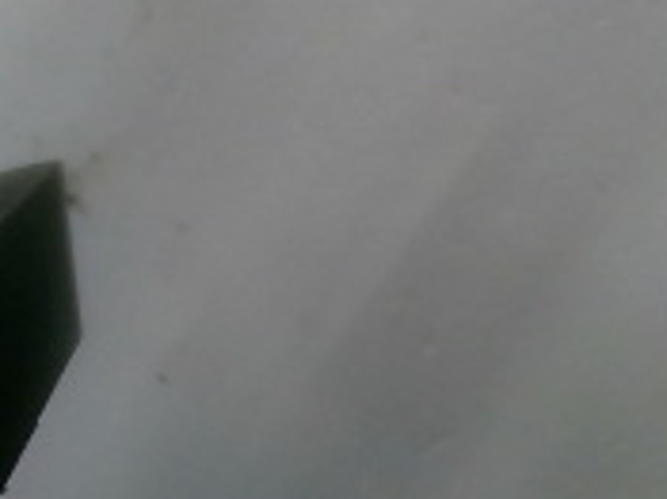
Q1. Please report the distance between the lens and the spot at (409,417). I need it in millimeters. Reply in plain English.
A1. The range from the camera to the spot at (409,417) is 170 mm.

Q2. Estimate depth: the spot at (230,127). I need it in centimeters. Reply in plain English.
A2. Measured from the camera, the spot at (230,127) is 16.2 cm away.

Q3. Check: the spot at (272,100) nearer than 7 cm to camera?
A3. No.

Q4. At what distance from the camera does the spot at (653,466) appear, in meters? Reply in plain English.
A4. Seen from the camera, the spot at (653,466) lies at a depth of 0.167 m.

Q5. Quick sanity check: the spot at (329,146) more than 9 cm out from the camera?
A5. Yes.

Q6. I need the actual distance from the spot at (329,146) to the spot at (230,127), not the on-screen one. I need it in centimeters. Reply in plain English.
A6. A straight line from the spot at (329,146) to the spot at (230,127) would be 2.0 cm long.

